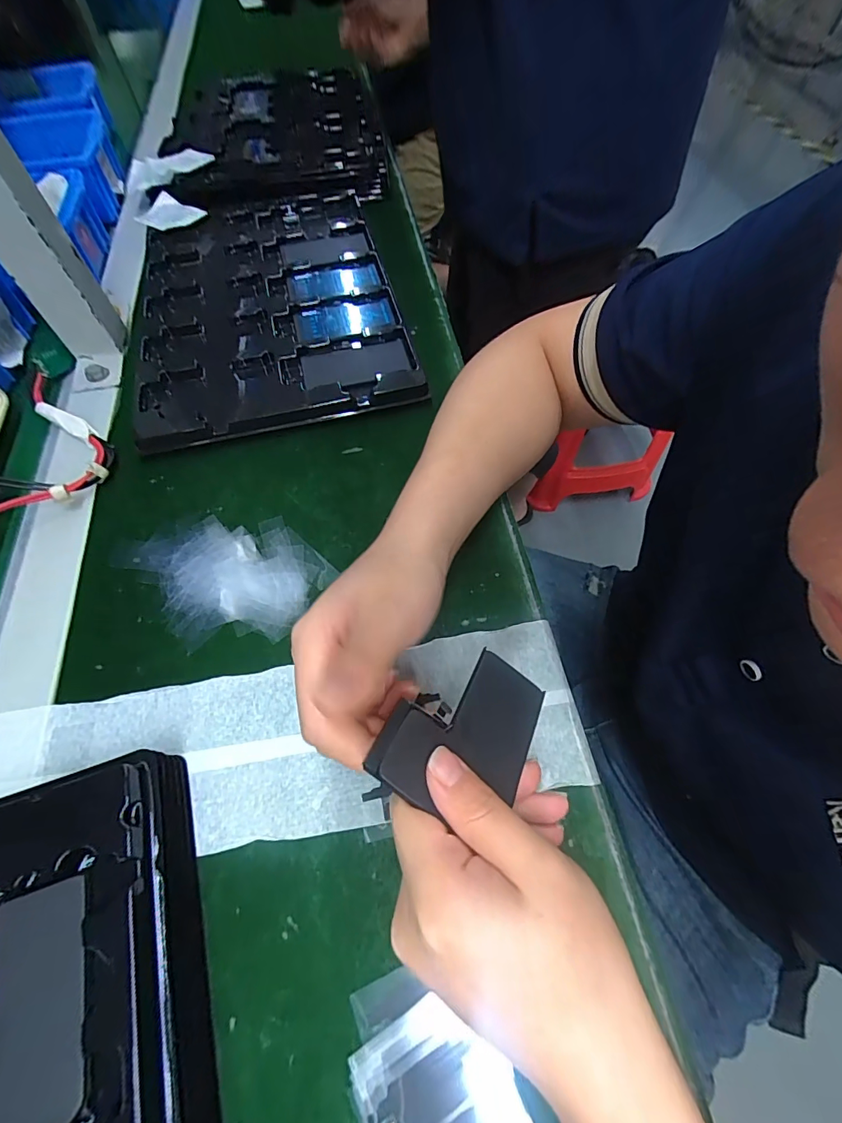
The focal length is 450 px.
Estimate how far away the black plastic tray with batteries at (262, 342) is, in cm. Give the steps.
Edge pixels: (134, 376), (426, 376)
Actual size ≈ 27.3 cm
Size in pixels = 426 − 134 = 292 px
Depth = focal length × actual size / size in pixels = 450 × 27.3 / 292 = 42.1 cm
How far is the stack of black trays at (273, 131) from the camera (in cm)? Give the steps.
Edge pixels: (159, 150), (385, 137)
Actual size ≈ 26.9 cm
Size in pixels = √((385 − 159)² + (150 − 137)²) = 226 px
Depth = focal length × actual size / size in pixels = 450 × 26.9 / 226 = 53.6 cm
